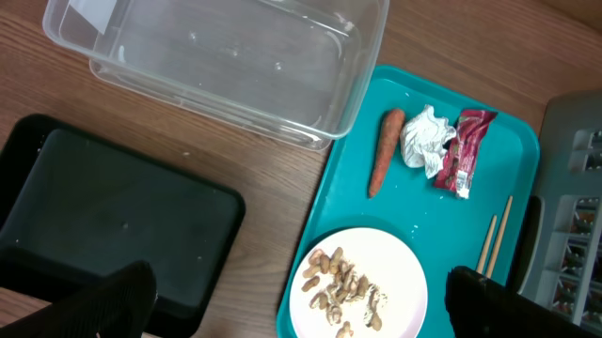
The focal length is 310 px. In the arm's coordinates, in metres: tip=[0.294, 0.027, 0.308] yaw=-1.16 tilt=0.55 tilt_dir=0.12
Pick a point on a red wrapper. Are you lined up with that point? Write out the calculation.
Red wrapper: at (454, 176)
Spot straight below the gripper: (260, 210)
Error right in the picture ≈ 0.264 m
Error up in the picture ≈ 0.048 m
Picture right, in the arm's axes = (cos(yaw), sin(yaw)) = (cos(-1.16), sin(-1.16)) = (0.399, -0.917)
Picture up, in the arm's axes = (-sin(yaw), cos(yaw)) = (0.917, 0.399)
Move = error right · picture right + error up · picture up = 0.264 · (0.399, -0.917) + 0.048 · (0.917, 0.399) = (0.149, -0.223) m
New position = tip + move = (0.294, 0.027) + (0.149, -0.223) = (0.443, -0.196) m
Distance to move = √(0.149² + (-0.223)²) = 0.268 m
Lined up (within 0.02 m)? 0.268 ≥ 0.02, so no
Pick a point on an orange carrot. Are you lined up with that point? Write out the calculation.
Orange carrot: at (393, 120)
Spot straight below the gripper: (260, 210)
Error right in the picture ≈ 0.174 m
Error up in the picture ≈ 0.122 m
Picture right, in the arm's axes = (cos(yaw), sin(yaw)) = (cos(-1.16), sin(-1.16)) = (0.399, -0.917)
Picture up, in the arm's axes = (-sin(yaw), cos(yaw)) = (0.917, 0.399)
Move = error right · picture right + error up · picture up = 0.174 · (0.399, -0.917) + 0.122 · (0.917, 0.399) = (0.181, -0.111) m
New position = tip + move = (0.294, 0.027) + (0.181, -0.111) = (0.475, -0.084) m
Distance to move = √(0.181² + (-0.111)²) = 0.212 m
Lined up (within 0.02 m)? 0.212 ≥ 0.02, so no
